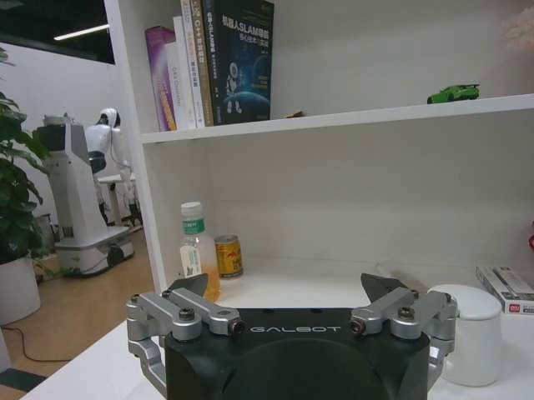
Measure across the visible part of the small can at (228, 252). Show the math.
True size ≈ 9.6 cm
Opposite edges: (226, 235), (231, 277)
Apparent size = √((231 - 226)² + (277 - 235)²) = 42 px
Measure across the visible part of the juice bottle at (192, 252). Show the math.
True size ≈ 7.0 cm
Opposite edges: (180, 254), (215, 250)
Apparent size = √((215 - 180)² + (254 - 250)²) = 35 px
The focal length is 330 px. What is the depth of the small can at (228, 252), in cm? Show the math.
Distance = focal length · true size / apparent size = 330 · 9.6 / 42 = 75.4 cm
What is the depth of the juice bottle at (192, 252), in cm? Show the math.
Distance = focal length · true size / apparent size = 330 · 7.0 / 35 = 66.0 cm
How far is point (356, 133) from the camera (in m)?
0.720
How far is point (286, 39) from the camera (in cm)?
72.8
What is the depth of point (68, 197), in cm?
264.7
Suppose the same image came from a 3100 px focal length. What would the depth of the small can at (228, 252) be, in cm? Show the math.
Distance = focal length · true size / apparent size = 3100 · 9.6 / 42 = 708.6 cm
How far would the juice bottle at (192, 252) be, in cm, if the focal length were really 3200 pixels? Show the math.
Distance = focal length · true size / apparent size = 3200 · 7.0 / 35 = 640.0 cm
